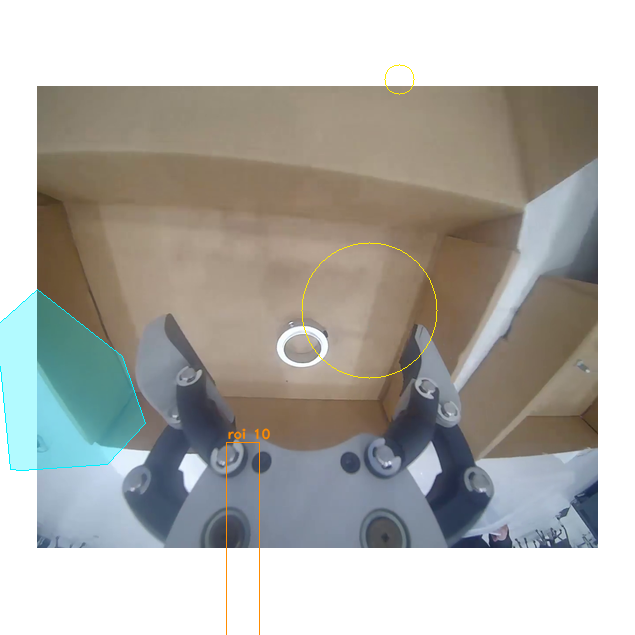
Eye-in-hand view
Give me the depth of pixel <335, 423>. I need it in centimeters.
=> 23.4 cm
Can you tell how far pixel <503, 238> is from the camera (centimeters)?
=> 11.8 cm
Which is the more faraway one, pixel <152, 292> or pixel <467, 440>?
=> Pixel <467, 440>
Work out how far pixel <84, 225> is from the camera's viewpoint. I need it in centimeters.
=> 15.2 cm
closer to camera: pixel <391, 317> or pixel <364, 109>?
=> Pixel <364, 109>
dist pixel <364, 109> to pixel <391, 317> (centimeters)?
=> 15.8 cm
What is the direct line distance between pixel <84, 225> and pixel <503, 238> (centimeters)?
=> 29.7 cm
